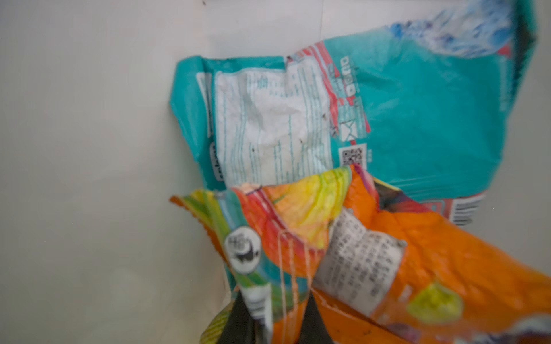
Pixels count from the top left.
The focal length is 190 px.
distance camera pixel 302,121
Looks like 0.083 meters.

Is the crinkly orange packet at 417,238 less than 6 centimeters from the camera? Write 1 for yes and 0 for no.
0

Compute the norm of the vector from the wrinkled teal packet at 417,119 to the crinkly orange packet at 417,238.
Around 0.046 meters, point to point.

